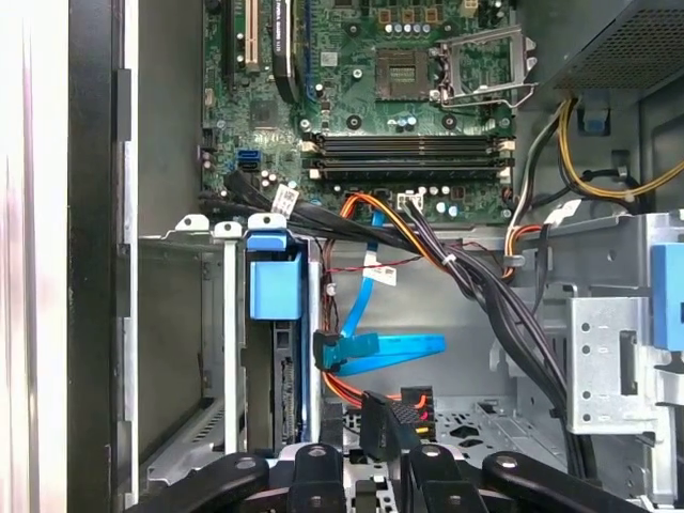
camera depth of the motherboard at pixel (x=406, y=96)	34 centimetres
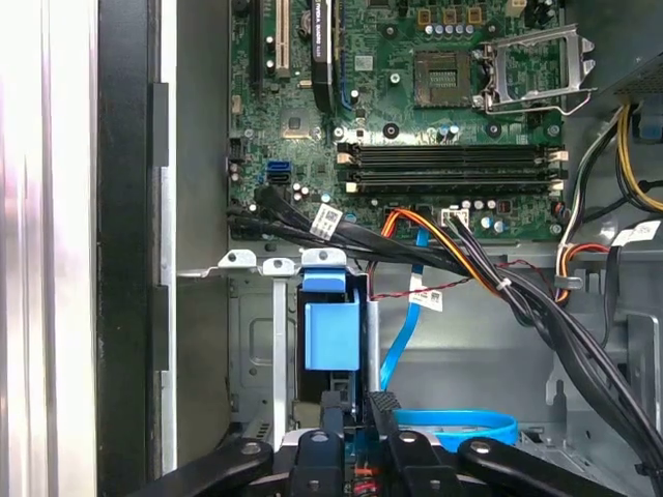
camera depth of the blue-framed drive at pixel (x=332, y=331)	16 centimetres
